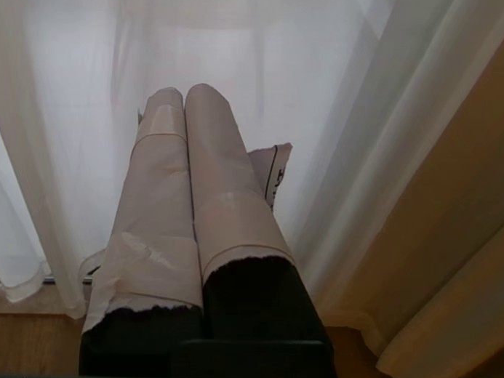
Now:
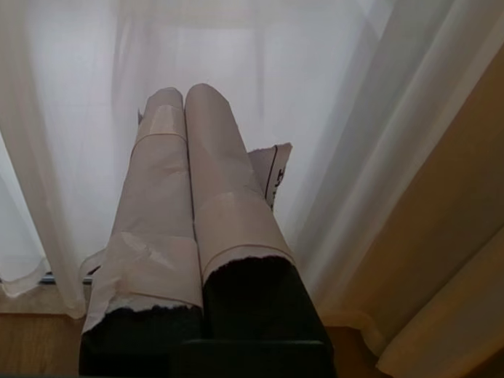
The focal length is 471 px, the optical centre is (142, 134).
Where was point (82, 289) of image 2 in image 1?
[82, 289]
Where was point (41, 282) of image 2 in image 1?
[41, 284]
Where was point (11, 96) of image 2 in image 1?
[10, 96]
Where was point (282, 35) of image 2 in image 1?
[281, 36]
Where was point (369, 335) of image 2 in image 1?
[368, 335]
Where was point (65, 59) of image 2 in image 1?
[65, 59]
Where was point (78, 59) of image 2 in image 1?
[78, 59]
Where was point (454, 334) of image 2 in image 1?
[453, 334]
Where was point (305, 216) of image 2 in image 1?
[304, 217]
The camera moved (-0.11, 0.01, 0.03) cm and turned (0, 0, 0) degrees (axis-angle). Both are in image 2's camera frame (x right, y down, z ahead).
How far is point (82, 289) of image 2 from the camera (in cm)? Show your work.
In image 1: (82, 289)
Lens distortion: small
Corrected for the turn = (82, 289) rotated by (0, 0, 0) degrees = (82, 289)
Disparity in x = 82 - 82 = 0 px, too small to triangulate
Estimated depth: about 108.9 cm
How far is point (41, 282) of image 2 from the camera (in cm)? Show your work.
In image 1: (41, 284)
Lens distortion: small
Corrected for the turn = (41, 284) rotated by (0, 0, 0) degrees = (41, 284)
Disparity in y = 284 - 282 = 2 px, too small to triangulate
Estimated depth: about 121.6 cm
